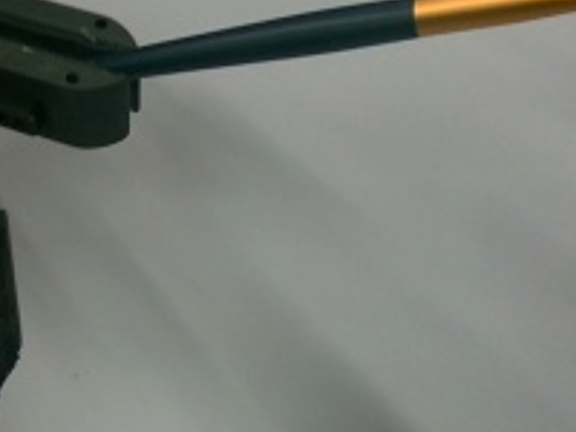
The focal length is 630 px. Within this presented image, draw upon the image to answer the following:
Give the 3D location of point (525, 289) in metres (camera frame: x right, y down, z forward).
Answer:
(0.062, 0.019, 0.168)

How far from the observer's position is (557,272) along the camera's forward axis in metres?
0.169

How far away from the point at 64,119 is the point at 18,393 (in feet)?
0.309

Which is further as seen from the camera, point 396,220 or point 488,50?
point 488,50

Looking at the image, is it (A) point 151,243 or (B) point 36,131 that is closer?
(B) point 36,131

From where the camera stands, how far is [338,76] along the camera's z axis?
0.225m

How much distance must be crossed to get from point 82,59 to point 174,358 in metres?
0.089

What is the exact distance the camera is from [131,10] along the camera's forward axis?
0.277 metres

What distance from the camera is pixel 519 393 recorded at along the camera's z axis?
0.509ft

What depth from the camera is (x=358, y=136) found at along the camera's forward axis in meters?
0.208

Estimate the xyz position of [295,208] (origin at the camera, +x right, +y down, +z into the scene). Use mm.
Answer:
(2, -2, 199)

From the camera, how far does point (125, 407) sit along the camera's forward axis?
17.6cm

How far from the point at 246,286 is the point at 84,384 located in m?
0.056

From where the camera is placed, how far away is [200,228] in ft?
0.667

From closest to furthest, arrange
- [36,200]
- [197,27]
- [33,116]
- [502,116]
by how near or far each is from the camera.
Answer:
[33,116]
[502,116]
[36,200]
[197,27]

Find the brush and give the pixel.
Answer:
[384, 10]

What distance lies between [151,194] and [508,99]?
0.399 feet

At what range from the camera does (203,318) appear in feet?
0.609
